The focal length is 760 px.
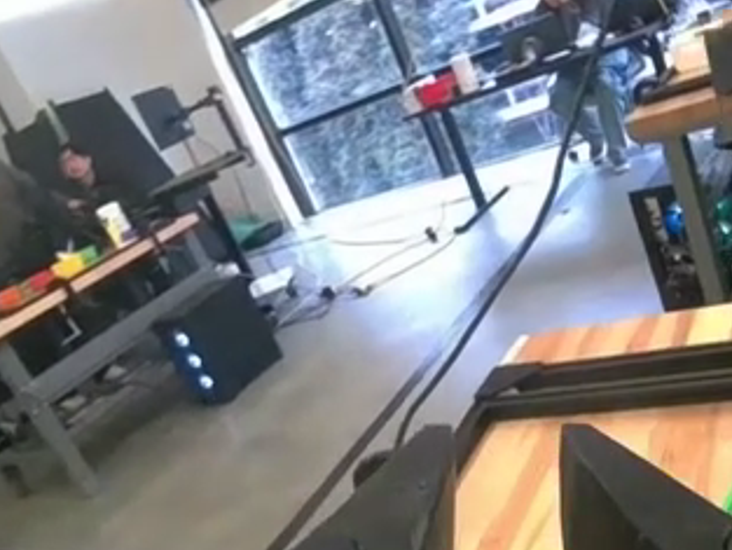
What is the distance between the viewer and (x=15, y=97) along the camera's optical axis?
455.8 centimetres

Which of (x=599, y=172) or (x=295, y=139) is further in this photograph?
(x=295, y=139)

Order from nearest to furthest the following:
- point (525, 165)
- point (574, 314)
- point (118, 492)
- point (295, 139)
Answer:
point (574, 314)
point (118, 492)
point (525, 165)
point (295, 139)

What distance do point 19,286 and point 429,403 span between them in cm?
201.8

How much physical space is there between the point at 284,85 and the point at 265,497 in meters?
3.42

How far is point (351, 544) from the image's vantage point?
0.07 m

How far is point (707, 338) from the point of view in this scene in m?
0.75

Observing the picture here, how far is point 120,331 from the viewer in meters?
3.64

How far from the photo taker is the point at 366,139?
17.567 ft

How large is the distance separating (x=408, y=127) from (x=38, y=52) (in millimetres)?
2237

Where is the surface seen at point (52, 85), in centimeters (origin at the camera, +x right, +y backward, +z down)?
(-175.7, -456.8, -106.6)

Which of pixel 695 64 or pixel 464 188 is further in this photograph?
pixel 464 188

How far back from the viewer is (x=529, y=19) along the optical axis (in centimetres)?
431.8

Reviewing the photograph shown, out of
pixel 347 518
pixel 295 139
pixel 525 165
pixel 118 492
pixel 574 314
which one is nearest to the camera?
pixel 347 518

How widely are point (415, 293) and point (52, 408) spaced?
6.134 feet

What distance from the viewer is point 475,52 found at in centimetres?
456.0

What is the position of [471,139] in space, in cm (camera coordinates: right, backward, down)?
(71.3, -507.2, -89.9)

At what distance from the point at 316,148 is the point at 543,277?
2450 mm

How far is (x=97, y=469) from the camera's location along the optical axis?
12.111 feet

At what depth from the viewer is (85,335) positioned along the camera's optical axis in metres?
3.63

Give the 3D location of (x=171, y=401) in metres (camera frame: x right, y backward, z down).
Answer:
(-1.037, -4.196, 0.689)

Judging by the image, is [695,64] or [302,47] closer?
[695,64]

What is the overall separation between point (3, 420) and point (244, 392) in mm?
1088
